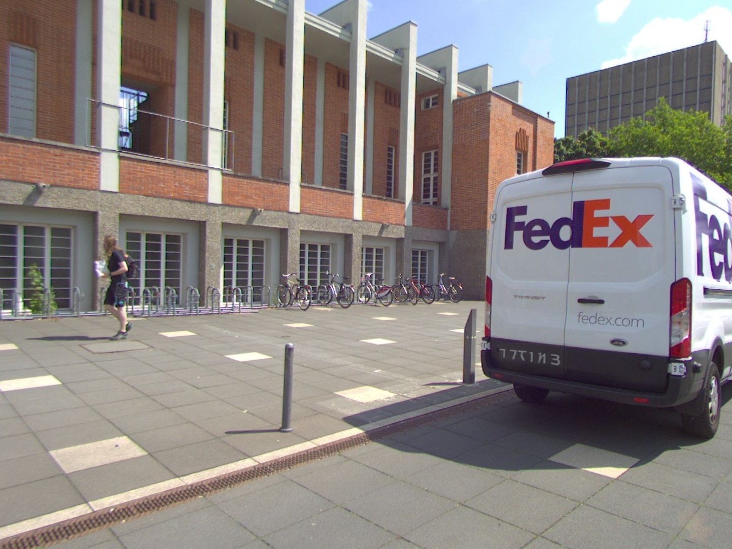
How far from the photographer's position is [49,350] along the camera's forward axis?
8211 mm

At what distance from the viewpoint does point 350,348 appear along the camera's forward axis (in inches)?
366

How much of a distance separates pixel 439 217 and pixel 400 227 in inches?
101

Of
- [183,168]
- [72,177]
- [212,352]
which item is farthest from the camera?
[183,168]

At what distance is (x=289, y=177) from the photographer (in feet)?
57.1

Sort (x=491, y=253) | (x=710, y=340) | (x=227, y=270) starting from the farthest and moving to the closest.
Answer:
1. (x=227, y=270)
2. (x=491, y=253)
3. (x=710, y=340)

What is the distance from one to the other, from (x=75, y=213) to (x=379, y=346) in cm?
927

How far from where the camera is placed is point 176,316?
13.0 metres

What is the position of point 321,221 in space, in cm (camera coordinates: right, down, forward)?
(-160, -185, 1842)

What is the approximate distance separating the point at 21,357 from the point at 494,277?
272 inches

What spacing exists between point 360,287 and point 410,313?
3588mm

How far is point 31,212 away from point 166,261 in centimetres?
367

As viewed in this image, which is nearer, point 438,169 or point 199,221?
point 199,221

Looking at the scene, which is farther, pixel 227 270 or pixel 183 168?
pixel 227 270

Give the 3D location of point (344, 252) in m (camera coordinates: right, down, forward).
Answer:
(-0.83, -0.82, 19.76)

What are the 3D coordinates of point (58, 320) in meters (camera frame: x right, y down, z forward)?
(-7.03, 1.01, 11.79)

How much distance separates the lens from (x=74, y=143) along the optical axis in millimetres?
15280

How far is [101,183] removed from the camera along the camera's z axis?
13.4 m

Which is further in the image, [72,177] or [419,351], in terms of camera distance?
[72,177]

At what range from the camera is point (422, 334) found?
1119cm

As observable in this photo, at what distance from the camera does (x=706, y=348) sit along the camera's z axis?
4.49m

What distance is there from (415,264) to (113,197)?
14704mm

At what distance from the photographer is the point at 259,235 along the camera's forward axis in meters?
17.2
